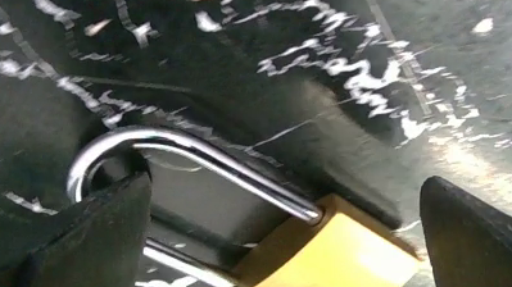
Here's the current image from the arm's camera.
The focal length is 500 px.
The horizontal offset in the image from the tool tip to the chrome shackle at pixel 136,139 is 4 cm left.
From the fingertips, the distance to the brass padlock at pixel 330,264 comes to 3 cm.
